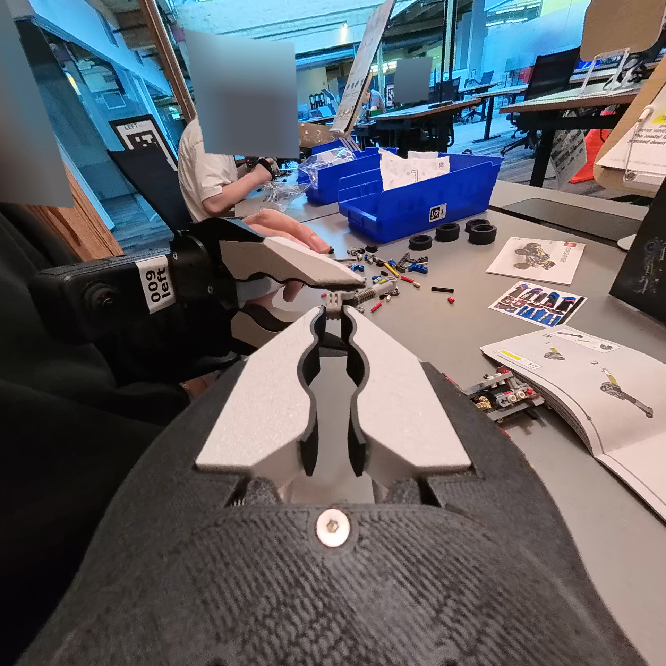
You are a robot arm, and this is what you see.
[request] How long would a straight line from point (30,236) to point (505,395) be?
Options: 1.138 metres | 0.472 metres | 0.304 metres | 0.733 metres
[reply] 0.472 metres
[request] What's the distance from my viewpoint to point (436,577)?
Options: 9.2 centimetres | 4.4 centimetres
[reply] 4.4 centimetres
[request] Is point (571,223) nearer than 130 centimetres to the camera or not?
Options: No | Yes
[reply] Yes
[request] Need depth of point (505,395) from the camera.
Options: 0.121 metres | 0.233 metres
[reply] 0.233 metres
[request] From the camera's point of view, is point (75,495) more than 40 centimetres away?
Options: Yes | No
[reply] No
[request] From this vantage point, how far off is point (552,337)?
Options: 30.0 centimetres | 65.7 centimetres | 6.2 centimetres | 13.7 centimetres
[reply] 30.0 centimetres
